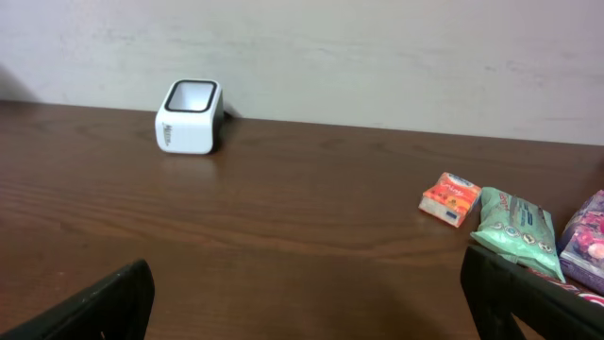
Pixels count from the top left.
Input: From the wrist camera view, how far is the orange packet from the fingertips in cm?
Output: 34.0
